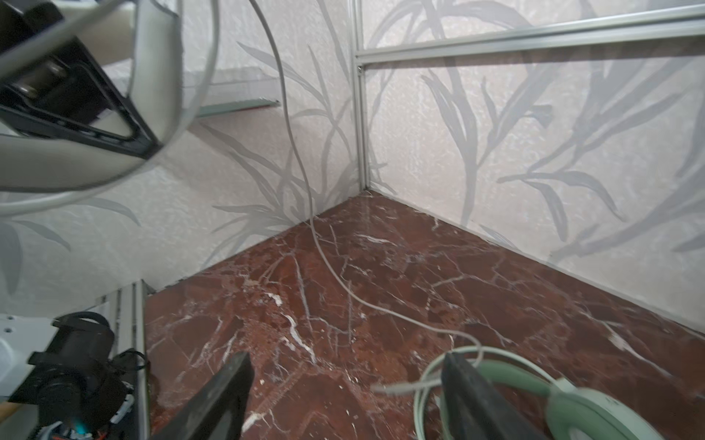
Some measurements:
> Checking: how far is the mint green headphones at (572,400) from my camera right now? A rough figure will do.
The camera is 26 centimeters from the mint green headphones at (572,400).
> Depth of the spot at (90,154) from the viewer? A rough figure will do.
Approximately 17 centimeters.
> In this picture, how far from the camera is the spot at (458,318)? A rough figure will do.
Somewhere near 44 centimeters.
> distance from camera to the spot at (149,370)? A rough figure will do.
43 centimeters or so.
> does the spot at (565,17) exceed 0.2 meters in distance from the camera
yes
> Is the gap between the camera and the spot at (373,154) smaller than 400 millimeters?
no
